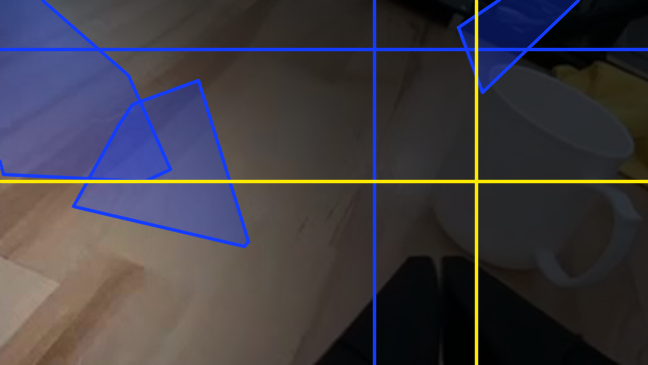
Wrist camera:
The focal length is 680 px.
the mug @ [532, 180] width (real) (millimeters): 106
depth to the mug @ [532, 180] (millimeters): 341
